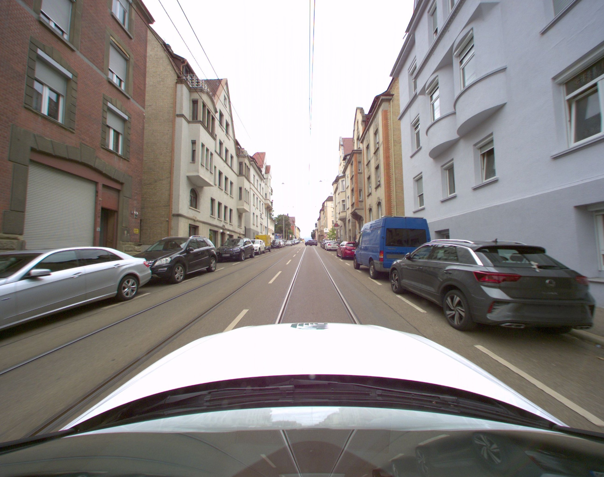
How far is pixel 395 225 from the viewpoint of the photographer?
8.15m

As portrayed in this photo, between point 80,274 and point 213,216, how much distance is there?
57.9ft

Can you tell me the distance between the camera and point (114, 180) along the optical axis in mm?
10521

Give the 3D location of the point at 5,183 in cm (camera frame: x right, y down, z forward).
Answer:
(-887, -157, 666)

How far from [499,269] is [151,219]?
18.4 metres

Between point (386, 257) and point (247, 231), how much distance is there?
2946 cm

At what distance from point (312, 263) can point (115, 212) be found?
1066cm

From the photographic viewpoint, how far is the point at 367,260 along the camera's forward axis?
952 centimetres

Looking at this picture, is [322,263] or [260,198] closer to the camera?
[322,263]

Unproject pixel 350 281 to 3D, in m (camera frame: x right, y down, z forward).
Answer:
(1.61, 1.59, 8.26)

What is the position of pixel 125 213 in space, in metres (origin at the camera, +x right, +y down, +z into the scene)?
(-8.80, -1.15, 11.00)

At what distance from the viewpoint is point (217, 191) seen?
22.3 meters

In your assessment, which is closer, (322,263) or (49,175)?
(49,175)

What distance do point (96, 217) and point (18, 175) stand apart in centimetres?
292

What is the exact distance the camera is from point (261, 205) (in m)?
43.5

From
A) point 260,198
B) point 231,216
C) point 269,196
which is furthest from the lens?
point 269,196

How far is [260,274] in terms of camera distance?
9889mm

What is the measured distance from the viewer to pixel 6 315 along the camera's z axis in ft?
11.9

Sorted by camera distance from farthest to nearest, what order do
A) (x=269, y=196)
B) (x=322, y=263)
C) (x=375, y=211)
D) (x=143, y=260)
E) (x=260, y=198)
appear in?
(x=269, y=196), (x=260, y=198), (x=375, y=211), (x=322, y=263), (x=143, y=260)

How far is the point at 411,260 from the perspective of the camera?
570cm

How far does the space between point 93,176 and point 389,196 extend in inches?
677

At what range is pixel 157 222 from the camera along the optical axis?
15.6 m

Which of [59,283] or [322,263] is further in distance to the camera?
[322,263]
